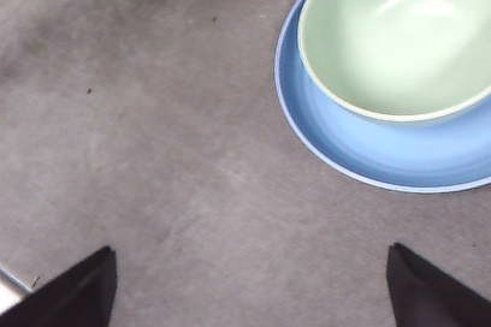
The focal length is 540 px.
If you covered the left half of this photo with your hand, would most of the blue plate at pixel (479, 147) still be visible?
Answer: Yes
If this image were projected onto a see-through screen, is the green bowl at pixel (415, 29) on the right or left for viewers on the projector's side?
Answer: Right
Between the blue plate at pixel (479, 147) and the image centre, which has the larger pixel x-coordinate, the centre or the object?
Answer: The object
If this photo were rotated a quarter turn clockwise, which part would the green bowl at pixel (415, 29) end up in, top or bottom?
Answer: Bottom
